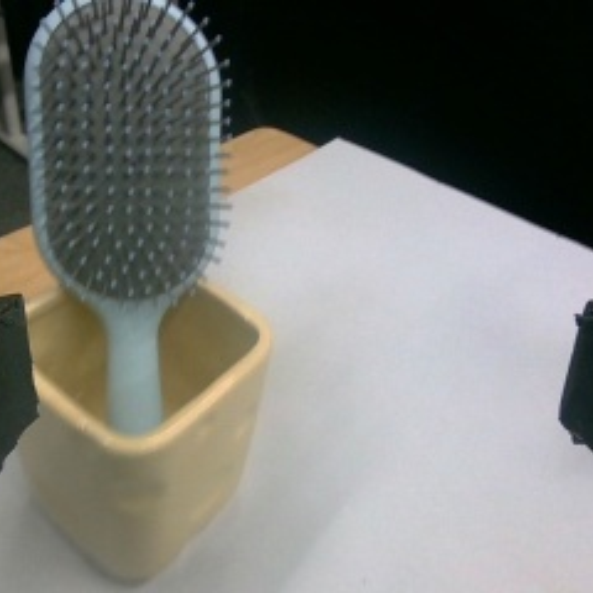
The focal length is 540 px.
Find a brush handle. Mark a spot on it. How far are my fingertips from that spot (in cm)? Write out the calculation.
Where the fingertips would meet: at (293, 332), depth ≈ 11.4 cm
Brush handle: at (132, 319), depth ≈ 21.1 cm
Ahead = object depth - fingertip depth = 21.1 - 11.4 = 9.7 cm
Right of the fingertips ≈ -5.5 cm
Down from the fingertips ≈ 0.2 cm
Total distance = √(ahead² + right² + down²) = √(9.7² + (-5.5)² + 0.2²) = 11.2 cm
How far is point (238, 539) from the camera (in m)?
0.26
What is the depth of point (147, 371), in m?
0.22
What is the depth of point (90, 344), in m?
0.24
